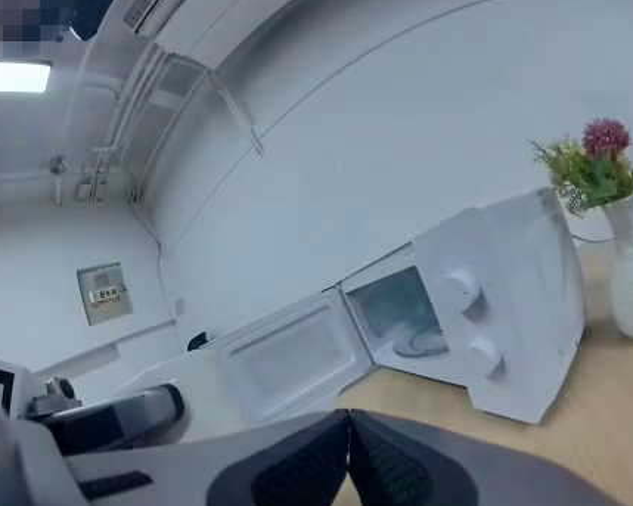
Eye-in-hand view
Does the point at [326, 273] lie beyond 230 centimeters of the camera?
No

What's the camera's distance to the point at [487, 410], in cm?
18.7 centimeters

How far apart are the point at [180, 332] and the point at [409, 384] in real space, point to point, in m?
2.555 meters

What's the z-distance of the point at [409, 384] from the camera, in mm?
380 millimeters

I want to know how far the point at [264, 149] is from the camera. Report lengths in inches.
60.7 inches

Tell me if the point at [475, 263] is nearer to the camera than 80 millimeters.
No

